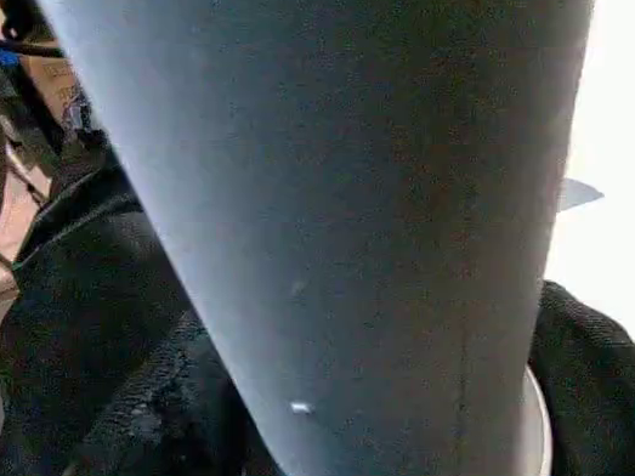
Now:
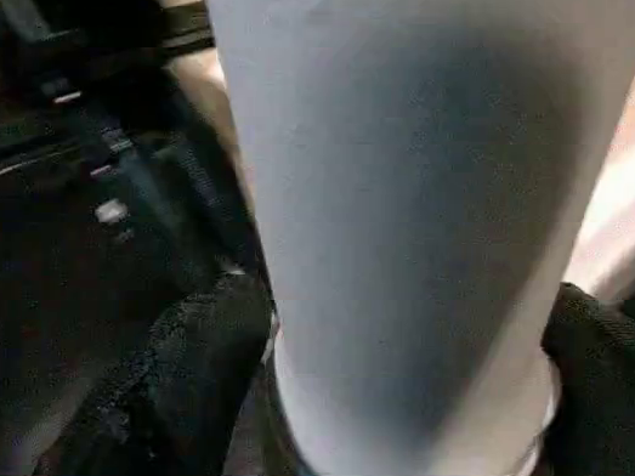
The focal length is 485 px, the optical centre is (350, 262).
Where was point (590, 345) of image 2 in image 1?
on the gripper
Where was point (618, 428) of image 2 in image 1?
on the gripper
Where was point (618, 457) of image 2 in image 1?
on the gripper
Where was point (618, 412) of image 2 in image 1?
on the gripper
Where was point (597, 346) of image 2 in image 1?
on the gripper
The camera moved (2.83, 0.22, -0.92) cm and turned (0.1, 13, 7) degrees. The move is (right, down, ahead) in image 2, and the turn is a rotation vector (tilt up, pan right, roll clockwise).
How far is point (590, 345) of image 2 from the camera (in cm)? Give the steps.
In image 1: it moves with the camera, so can't triangulate
Depth by eye ≈ 7.8 cm
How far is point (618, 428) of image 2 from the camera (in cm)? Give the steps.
In image 1: it moves with the camera, so can't triangulate
Depth by eye ≈ 6.9 cm
